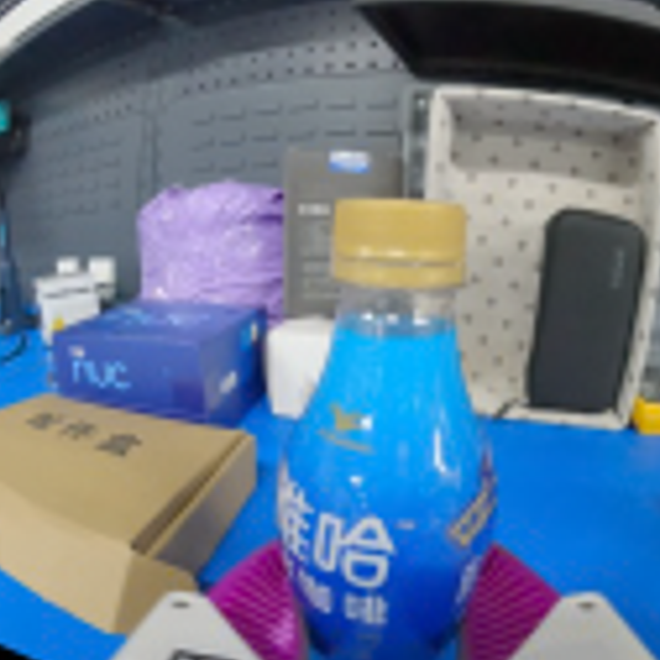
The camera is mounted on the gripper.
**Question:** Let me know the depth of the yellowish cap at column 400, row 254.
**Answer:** 8.2 cm

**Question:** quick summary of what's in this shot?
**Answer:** A gripper with ridged magenta fingers is at a blue bottle with a gold cap, with boxes, a purple plastic bag and a polka-dot bin holding a black case behind it on a blue work surface.

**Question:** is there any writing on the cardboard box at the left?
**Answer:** Yes, there are dark Chinese characters printed on its lid.

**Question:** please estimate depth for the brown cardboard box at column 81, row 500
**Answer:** 22.4 cm

